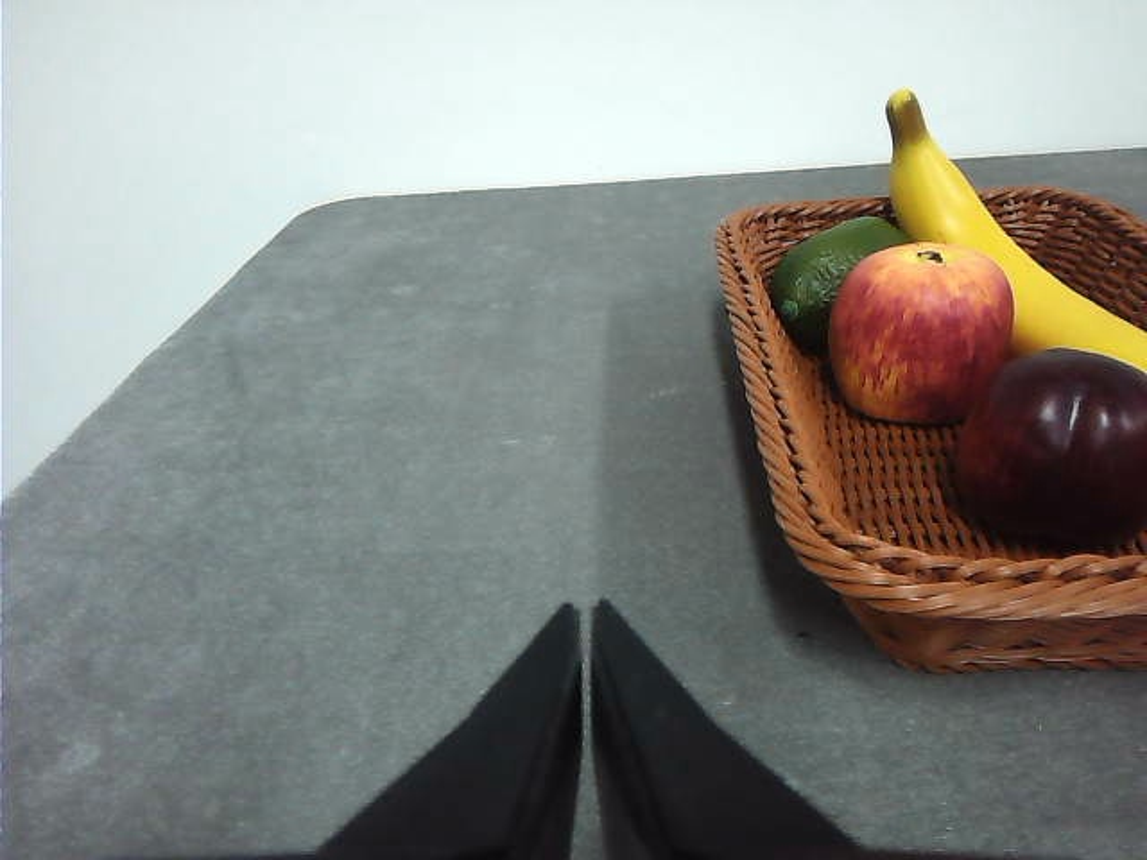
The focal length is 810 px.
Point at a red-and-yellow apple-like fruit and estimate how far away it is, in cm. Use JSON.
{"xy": [922, 314], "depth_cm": 30.6}
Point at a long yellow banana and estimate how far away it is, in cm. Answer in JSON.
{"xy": [938, 205], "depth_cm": 37.7}
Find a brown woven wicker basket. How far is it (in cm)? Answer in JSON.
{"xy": [950, 595], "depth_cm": 19.9}
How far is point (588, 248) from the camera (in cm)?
57.7
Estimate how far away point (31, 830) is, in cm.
22.6
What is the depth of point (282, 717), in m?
0.253
